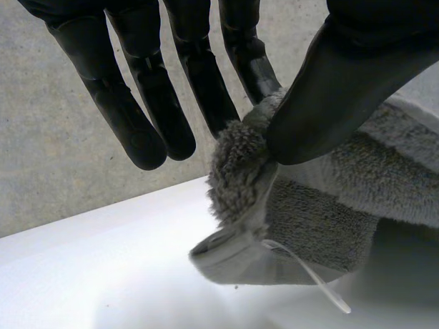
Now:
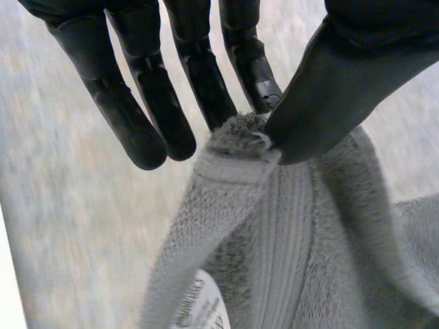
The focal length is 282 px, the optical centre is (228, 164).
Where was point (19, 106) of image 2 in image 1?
out of view
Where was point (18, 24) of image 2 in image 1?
out of view
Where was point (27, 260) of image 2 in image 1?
out of view
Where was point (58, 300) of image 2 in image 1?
out of view
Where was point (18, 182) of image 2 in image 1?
out of view
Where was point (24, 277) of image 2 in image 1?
out of view
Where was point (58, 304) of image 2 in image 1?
out of view
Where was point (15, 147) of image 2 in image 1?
out of view
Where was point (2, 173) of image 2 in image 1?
out of view
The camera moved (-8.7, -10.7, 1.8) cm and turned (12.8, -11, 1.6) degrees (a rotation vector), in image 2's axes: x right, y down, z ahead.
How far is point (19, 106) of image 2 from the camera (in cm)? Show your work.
In image 1: out of view, so can't triangulate
Estimated depth ≈ 57.1 cm
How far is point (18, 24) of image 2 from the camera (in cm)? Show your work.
In image 1: out of view, so can't triangulate
Estimated depth ≈ 58.3 cm
